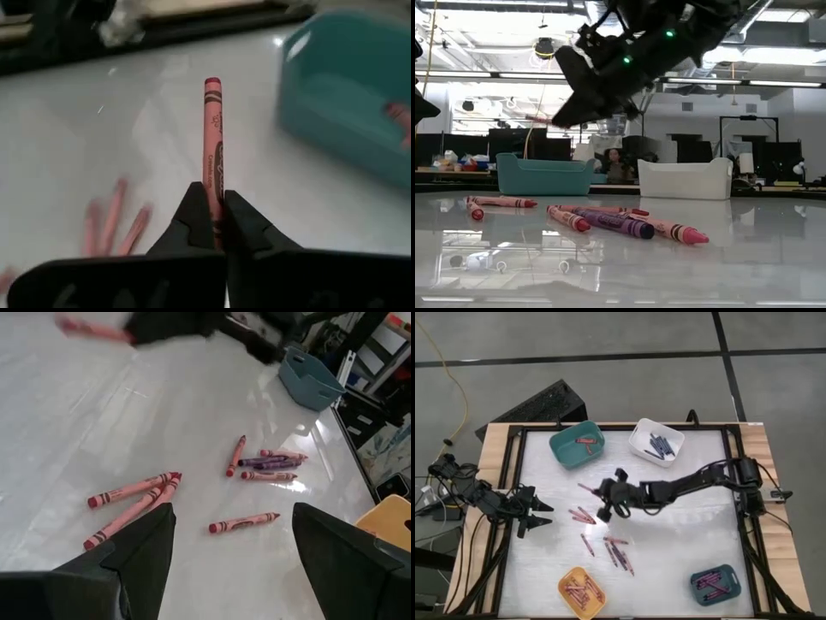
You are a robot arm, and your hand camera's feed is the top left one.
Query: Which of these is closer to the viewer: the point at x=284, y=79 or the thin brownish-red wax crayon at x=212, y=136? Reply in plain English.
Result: The thin brownish-red wax crayon at x=212, y=136 is the nearer one.
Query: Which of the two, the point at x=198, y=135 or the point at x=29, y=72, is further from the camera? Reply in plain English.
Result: That's the point at x=29, y=72.
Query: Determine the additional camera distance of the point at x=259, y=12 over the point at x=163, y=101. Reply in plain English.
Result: Approximately 14.1 cm.
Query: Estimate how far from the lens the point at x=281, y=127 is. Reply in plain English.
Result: It's 30.5 cm away.
